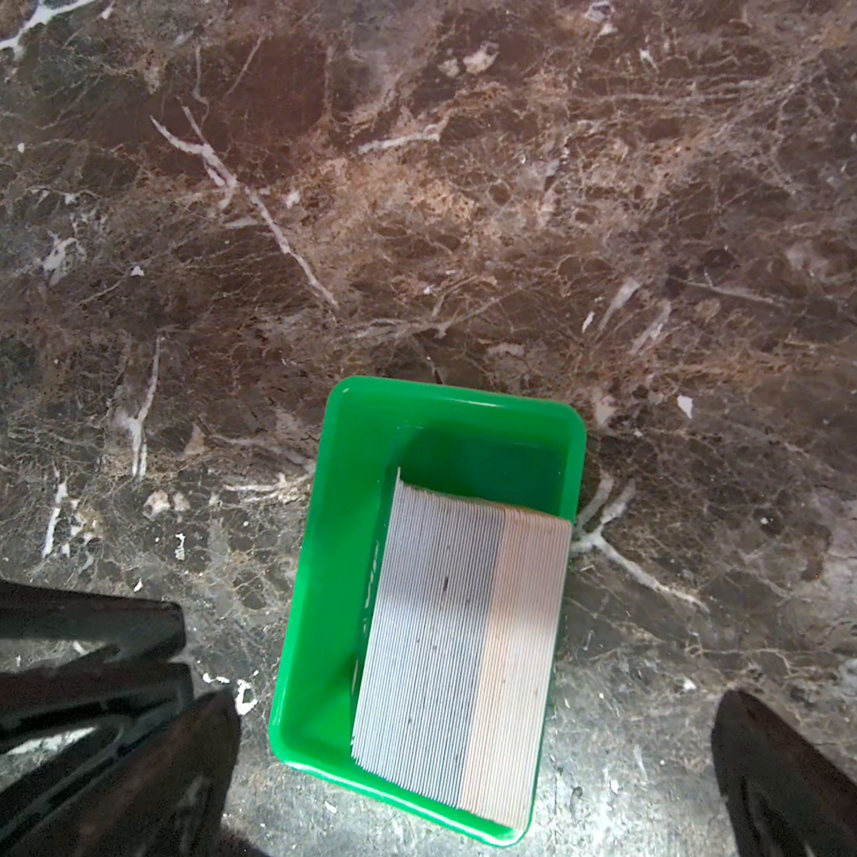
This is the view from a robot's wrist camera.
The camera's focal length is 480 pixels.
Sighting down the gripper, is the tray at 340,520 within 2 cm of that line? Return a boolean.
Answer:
false
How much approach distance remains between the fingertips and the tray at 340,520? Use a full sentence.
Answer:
The forward offset of the tray at 340,520 from the gripper's fingertips along the gripper's axis is 9.1 cm.
